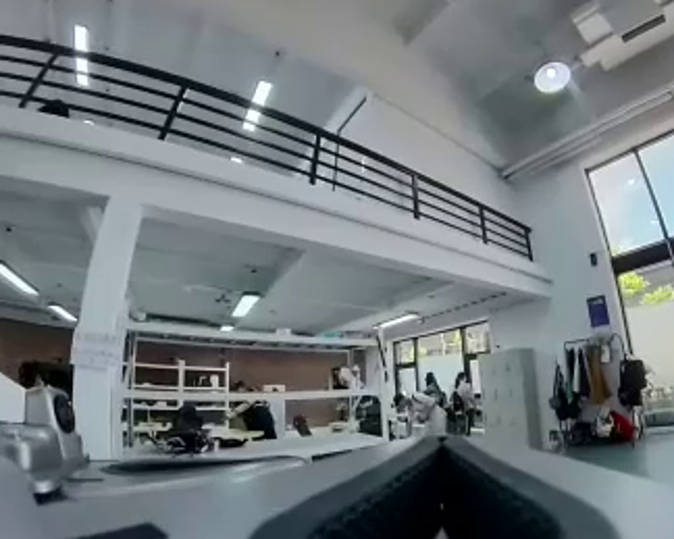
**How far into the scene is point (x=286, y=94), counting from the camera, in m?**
5.36

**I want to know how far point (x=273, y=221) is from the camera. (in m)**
2.63

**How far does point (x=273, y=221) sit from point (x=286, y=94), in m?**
3.84

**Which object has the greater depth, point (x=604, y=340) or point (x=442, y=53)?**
point (x=442, y=53)

